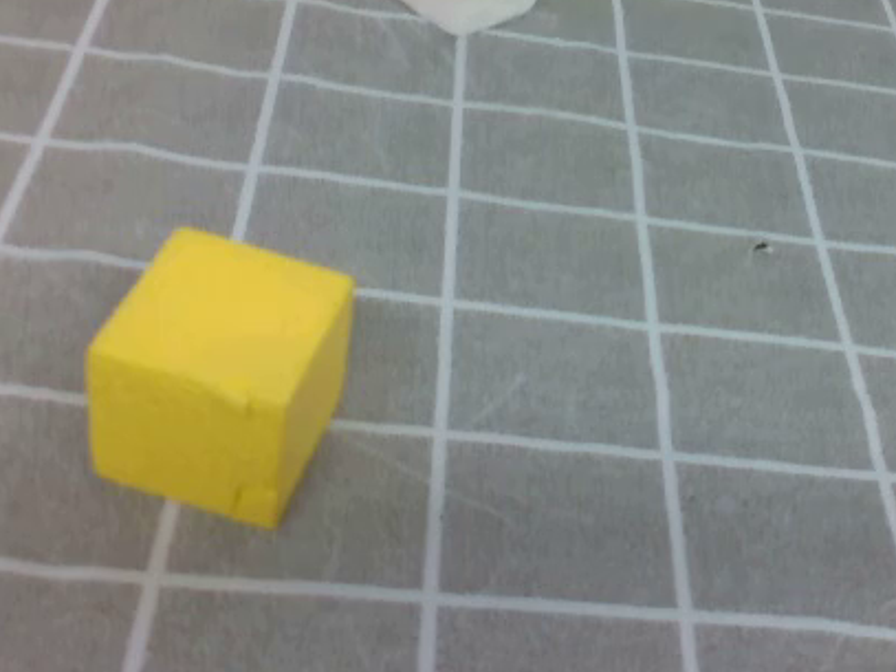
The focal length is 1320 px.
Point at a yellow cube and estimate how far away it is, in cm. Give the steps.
Location: (219, 364)
Edges: (174, 499), (253, 247)
Apparent size = √((253 − 174)² + (499 − 247)²) = 264 px
True size ≈ 4.9 cm
Depth = focal length × true size ÷ apparent size = 1320 × 4.9 ÷ 264 = 24.5 cm
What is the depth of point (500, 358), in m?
0.294
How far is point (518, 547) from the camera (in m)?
0.256
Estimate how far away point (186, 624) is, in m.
0.230
